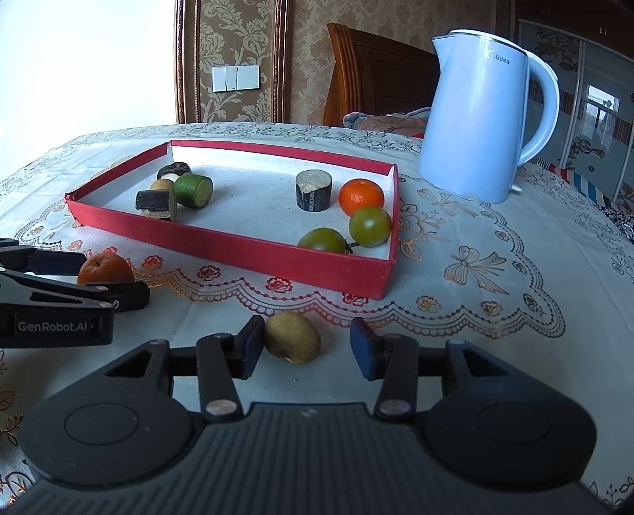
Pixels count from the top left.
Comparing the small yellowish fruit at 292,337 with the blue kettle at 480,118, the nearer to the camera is the small yellowish fruit.
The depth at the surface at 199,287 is 198 mm.
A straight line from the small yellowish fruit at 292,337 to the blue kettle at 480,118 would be 359 mm long.
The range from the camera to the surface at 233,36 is 796 mm.
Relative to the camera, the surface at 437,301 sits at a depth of 196 mm.
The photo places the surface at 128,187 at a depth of 323 mm.
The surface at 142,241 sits 235 mm from the camera.
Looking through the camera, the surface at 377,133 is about 599 mm away.
